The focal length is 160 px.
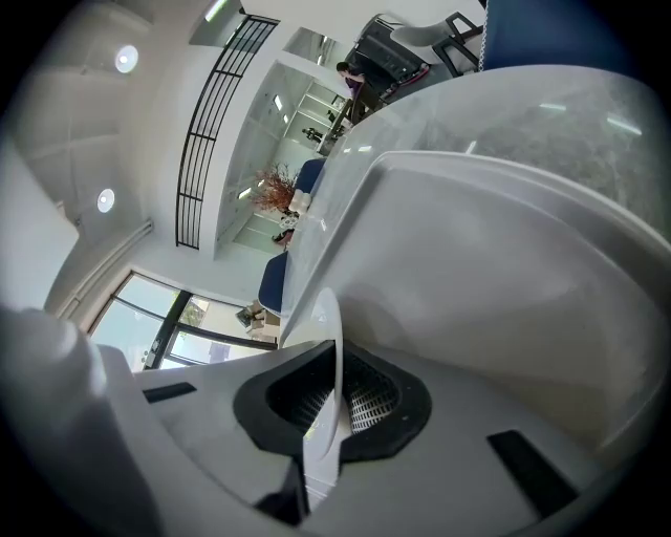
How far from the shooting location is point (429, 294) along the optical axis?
0.083 metres

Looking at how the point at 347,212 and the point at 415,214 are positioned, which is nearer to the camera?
the point at 415,214

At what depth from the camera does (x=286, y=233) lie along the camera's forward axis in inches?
223.02

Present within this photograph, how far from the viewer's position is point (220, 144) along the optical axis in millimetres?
2436

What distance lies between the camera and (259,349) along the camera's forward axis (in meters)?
3.081

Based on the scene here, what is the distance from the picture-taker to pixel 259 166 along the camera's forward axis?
4.371 m

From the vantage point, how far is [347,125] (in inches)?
80.08

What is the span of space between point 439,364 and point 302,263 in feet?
1.281

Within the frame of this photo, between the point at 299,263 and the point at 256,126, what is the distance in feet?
14.464

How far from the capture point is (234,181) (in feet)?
11.207

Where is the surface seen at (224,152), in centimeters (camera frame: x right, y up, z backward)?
(-242.7, 238.7, -258.0)

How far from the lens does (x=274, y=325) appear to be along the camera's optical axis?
117.03 inches

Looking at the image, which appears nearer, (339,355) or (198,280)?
(339,355)

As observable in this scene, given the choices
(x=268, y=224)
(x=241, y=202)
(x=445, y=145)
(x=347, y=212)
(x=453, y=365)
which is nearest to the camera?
(x=453, y=365)

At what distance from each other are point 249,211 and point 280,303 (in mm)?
5959

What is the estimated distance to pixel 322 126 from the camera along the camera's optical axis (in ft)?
14.722

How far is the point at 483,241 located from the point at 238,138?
13.727 feet

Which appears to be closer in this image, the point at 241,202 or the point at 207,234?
the point at 207,234

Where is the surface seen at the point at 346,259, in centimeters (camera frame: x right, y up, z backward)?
(1.1, 0.4, -18.0)

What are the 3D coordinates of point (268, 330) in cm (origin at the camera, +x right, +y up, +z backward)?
(-143.3, -144.2, -302.8)

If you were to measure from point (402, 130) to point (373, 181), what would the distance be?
0.300ft

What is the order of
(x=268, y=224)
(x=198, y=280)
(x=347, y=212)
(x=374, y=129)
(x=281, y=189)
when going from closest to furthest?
(x=347, y=212) → (x=374, y=129) → (x=281, y=189) → (x=198, y=280) → (x=268, y=224)

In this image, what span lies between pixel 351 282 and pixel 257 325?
11.617 ft
